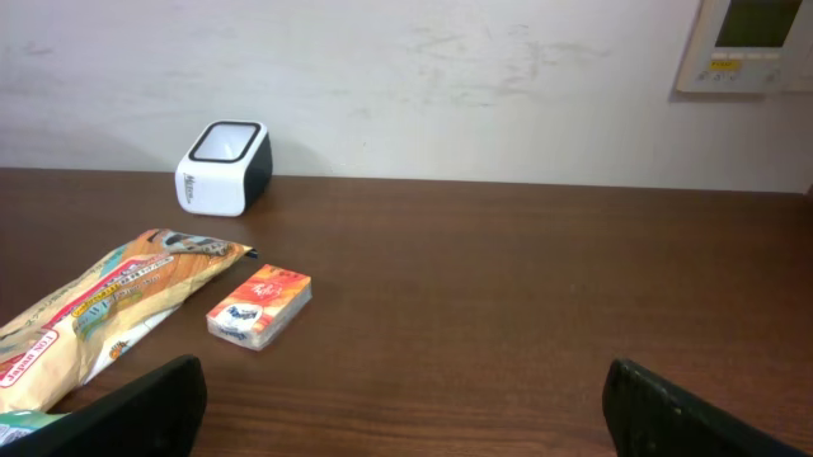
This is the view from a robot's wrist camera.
Input: My fingers vs the packet seen at <71, 334>: how far apart, left to right in cm? Leave out the unit. Count left as positive.
Output: +23.0
Input: remaining fingertip advance to the packet seen at <71, 334> in cm? Leave out the unit.
Output: 15.2
